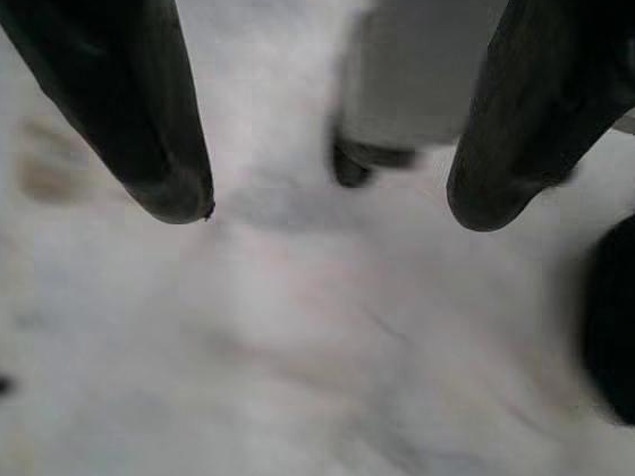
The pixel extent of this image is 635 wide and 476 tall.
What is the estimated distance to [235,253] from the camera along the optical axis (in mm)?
588

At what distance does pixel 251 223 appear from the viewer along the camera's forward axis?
1.917 feet

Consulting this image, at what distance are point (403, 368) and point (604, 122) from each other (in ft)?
1.828

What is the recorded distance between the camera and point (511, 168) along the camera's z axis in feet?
0.246

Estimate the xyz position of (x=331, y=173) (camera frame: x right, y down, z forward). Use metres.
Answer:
(0.018, -0.080, 0.573)

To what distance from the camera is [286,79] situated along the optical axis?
0.561 metres

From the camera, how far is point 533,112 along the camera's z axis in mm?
65

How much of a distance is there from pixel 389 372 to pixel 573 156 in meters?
0.548

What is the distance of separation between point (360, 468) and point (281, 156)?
15.96 inches

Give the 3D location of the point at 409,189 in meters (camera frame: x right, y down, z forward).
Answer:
(0.116, -0.061, 0.575)

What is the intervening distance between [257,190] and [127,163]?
0.514m

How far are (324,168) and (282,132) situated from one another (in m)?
0.069

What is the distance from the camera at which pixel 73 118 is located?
66mm

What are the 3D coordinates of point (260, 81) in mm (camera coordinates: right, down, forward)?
(-70, -193, 562)

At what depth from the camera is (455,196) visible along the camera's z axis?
10.2cm

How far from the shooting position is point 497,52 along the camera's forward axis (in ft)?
0.255

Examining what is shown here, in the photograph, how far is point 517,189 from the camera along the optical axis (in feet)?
0.260

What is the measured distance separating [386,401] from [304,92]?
1.320 ft
